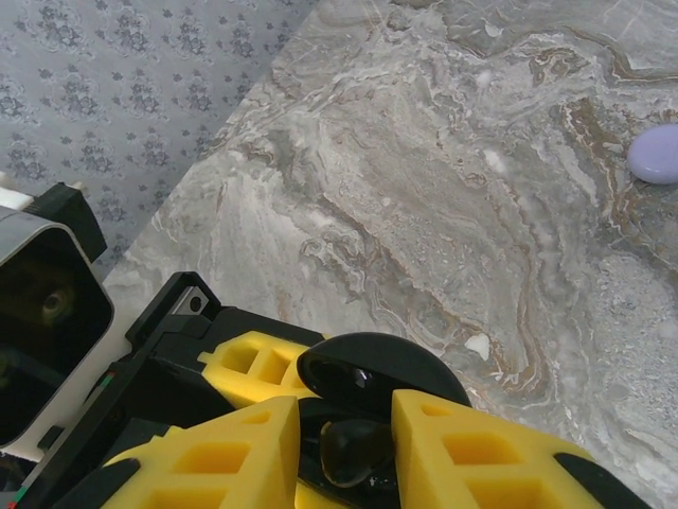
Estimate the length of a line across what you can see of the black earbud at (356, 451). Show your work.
Physical span ≈ 1.3 cm
Endpoints: (352, 418), (361, 481)
Span in the image = √((361 − 352)² + (481 − 418)²) = 64 px
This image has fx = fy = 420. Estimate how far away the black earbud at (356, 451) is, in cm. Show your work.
Depth = focal length × physical span ÷ span in the image = 420 × 1.3 ÷ 64 = 8.5 cm
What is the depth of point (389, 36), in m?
0.552
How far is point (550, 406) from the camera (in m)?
0.296
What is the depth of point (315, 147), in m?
0.534
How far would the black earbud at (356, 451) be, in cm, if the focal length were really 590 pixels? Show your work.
Depth = focal length × physical span ÷ span in the image = 590 × 1.3 ÷ 64 = 12.0 cm
